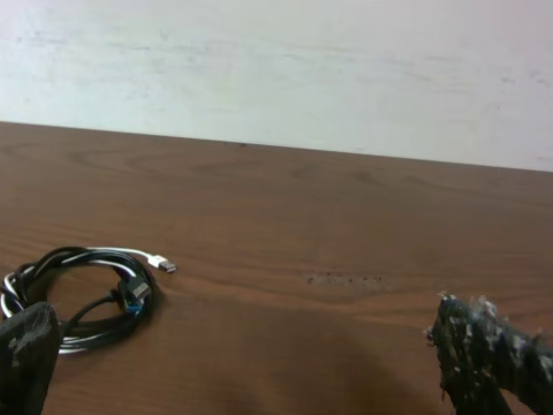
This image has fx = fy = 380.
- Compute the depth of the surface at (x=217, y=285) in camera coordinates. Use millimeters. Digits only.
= 338
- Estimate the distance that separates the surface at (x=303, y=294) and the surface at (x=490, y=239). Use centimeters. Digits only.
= 24.2
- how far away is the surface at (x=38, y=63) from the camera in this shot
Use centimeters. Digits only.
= 56.4
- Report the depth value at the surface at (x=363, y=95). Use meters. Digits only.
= 0.571
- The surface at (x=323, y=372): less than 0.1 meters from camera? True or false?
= false
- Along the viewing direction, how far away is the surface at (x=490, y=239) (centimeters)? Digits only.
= 44.3
